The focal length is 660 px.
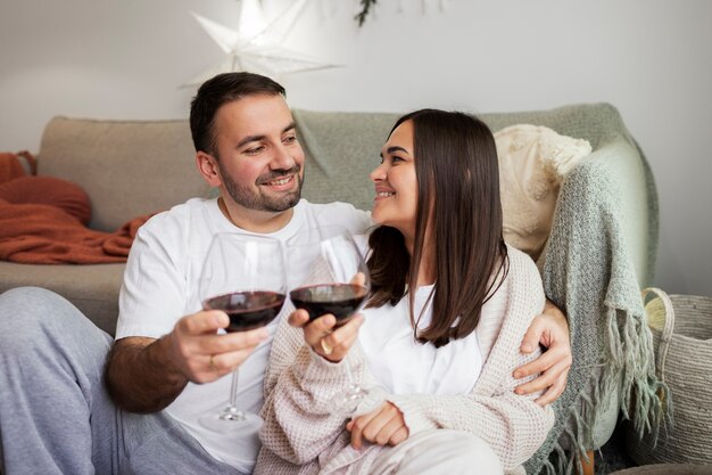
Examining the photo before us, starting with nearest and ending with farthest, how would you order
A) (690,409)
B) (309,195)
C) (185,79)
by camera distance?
(690,409) < (309,195) < (185,79)

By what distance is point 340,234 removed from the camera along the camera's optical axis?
2.84 feet

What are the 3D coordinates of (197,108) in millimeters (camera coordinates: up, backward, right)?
(299, -1542, -370)

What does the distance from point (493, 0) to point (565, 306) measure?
1.43 metres

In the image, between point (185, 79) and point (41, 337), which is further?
point (185, 79)

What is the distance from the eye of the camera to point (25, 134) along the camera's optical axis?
3.58 m

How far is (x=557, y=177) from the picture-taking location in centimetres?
164

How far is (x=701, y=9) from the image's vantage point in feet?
7.16

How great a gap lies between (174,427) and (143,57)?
95.4 inches

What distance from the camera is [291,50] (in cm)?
273

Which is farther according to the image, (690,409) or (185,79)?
(185,79)

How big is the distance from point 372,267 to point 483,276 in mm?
231

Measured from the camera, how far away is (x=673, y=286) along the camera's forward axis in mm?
2367

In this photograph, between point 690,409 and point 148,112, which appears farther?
point 148,112

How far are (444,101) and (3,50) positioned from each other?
97.2 inches

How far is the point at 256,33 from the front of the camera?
109 inches

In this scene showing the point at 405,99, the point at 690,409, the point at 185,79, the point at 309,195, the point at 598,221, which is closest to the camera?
the point at 598,221

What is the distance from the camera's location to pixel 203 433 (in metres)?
1.23

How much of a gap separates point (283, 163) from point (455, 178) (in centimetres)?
38

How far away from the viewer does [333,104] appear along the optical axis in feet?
9.01

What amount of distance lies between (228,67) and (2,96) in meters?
1.52

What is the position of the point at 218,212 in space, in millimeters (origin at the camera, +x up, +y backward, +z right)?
(54, -1435, -297)

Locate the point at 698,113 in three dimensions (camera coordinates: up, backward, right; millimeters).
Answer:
(420, -2240, 1161)
